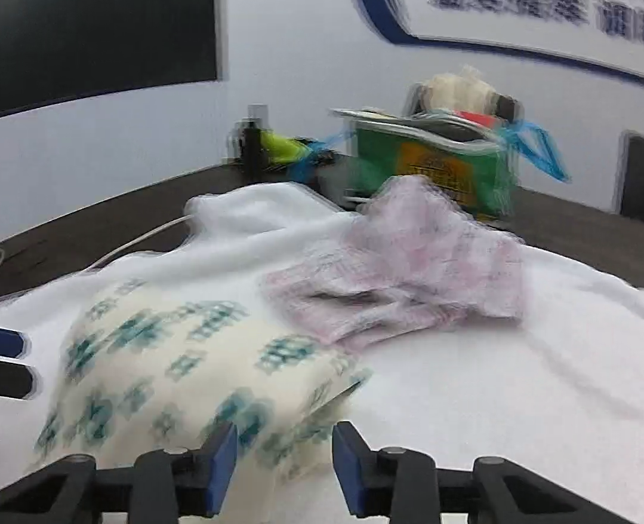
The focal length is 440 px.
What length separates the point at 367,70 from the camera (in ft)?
8.65

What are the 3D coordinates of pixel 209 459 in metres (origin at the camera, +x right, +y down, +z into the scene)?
(-0.025, 0.045, 0.092)

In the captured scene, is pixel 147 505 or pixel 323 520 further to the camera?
pixel 323 520

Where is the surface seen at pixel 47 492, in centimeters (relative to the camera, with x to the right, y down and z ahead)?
(-5.3, 4.3, 6.5)

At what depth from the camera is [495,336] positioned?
1.241 feet

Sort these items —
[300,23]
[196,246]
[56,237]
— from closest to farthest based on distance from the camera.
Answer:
[196,246]
[56,237]
[300,23]

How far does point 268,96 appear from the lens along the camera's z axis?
2.90m

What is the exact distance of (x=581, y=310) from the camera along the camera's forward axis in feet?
1.39

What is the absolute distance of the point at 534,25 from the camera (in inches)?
79.74

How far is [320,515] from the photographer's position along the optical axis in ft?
0.68

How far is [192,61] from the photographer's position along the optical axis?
2.33 metres

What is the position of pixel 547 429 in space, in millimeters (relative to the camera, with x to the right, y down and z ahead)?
(165, 113, 273)

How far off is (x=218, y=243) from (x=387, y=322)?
0.24 metres

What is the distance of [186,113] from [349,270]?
2350mm

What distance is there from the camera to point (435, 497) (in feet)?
0.23

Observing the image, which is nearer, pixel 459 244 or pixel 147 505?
pixel 147 505

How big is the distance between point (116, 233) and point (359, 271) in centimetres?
42.3

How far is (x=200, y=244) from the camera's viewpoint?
525mm

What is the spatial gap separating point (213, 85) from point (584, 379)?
266.1 cm

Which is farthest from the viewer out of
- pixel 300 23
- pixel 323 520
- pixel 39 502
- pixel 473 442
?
pixel 300 23

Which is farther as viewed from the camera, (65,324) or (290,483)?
(65,324)

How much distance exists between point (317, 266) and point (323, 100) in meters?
2.67

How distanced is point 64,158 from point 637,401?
7.253 ft
